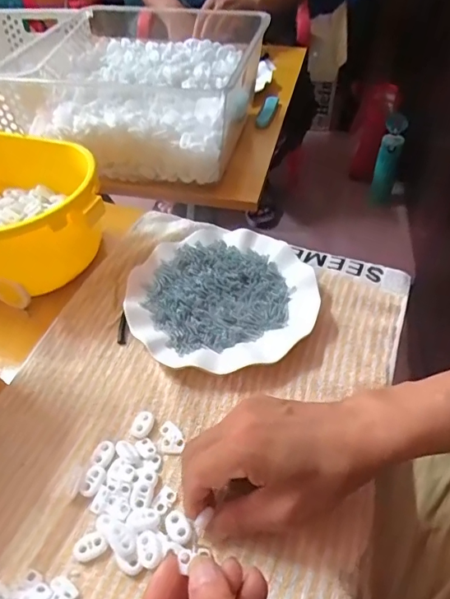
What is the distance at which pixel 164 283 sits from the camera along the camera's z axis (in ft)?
1.53

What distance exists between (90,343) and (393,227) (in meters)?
1.40

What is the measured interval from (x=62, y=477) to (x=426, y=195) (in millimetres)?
1524

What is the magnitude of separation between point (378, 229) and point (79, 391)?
1416mm

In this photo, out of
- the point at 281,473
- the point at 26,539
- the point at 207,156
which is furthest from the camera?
the point at 207,156

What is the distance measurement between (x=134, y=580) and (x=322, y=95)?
5.594 ft

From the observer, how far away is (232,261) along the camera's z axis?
0.49m

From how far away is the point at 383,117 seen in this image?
1518 mm

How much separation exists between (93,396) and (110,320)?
8.6cm

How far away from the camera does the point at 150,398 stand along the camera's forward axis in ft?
1.30

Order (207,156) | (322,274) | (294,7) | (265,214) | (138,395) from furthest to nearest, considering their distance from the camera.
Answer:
(265,214)
(294,7)
(207,156)
(322,274)
(138,395)

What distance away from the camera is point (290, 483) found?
27.3 centimetres

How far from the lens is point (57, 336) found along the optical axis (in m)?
0.45

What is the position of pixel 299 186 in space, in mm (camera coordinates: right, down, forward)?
(239, -365, 1499)

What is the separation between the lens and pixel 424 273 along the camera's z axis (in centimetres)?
144.5

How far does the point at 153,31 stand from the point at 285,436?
1.20 m

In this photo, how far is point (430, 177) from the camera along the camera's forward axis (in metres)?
1.52

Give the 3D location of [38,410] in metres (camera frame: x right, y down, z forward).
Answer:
(-0.157, 0.093, 0.390)

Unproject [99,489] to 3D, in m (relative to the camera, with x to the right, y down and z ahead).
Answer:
(-0.091, 0.138, 0.336)

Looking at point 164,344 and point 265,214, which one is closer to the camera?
point 164,344

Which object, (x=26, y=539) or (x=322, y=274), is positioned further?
(x=322, y=274)

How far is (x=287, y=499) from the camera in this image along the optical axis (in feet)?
0.91

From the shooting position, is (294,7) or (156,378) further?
(294,7)
